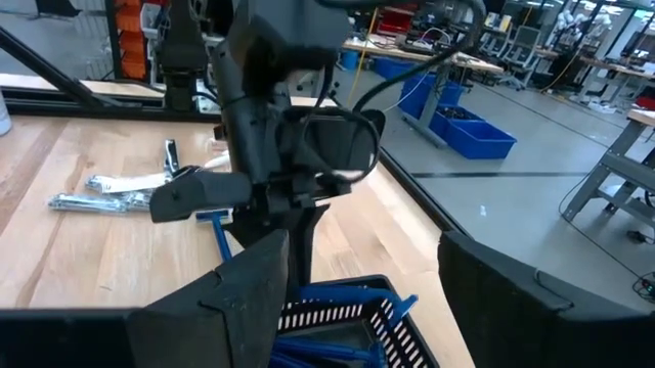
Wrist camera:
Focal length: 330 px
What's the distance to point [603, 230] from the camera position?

Its depth is about 91.3 inches.

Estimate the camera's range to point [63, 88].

Looks like 20.8 inches.

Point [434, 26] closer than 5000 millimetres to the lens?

Yes.

